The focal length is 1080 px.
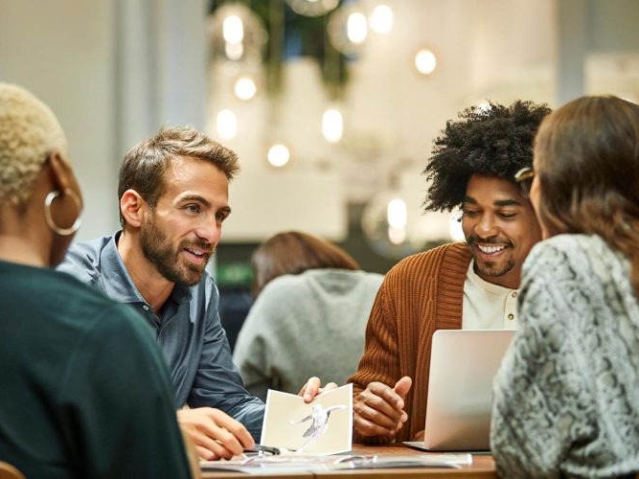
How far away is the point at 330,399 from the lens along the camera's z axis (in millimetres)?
2543

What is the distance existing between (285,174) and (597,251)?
6411 millimetres

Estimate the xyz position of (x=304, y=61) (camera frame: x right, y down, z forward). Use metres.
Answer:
(-0.12, -1.44, 8.75)

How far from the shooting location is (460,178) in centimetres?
305

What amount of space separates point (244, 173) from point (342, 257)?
3.96 metres

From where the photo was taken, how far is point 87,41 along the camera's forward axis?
497 cm

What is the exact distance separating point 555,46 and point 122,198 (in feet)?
11.0

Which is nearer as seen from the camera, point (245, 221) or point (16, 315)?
point (16, 315)

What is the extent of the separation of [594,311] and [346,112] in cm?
680

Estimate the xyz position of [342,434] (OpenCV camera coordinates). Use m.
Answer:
(0.05, 0.44, 2.45)

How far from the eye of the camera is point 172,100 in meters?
5.05

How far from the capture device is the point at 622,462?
193cm

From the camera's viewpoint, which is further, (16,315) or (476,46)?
(476,46)

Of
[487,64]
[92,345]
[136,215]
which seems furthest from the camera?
[487,64]

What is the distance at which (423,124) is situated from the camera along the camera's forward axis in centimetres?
863

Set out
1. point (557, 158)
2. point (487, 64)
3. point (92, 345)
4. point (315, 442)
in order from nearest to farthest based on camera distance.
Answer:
point (92, 345) → point (557, 158) → point (315, 442) → point (487, 64)

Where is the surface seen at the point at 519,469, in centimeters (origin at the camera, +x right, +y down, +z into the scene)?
(37, 42, 199)

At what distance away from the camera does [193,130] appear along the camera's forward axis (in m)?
2.99

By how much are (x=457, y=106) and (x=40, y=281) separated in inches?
269

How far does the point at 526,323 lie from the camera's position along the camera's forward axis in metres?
1.98

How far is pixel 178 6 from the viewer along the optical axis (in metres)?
5.11

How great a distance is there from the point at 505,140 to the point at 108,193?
8.12 ft
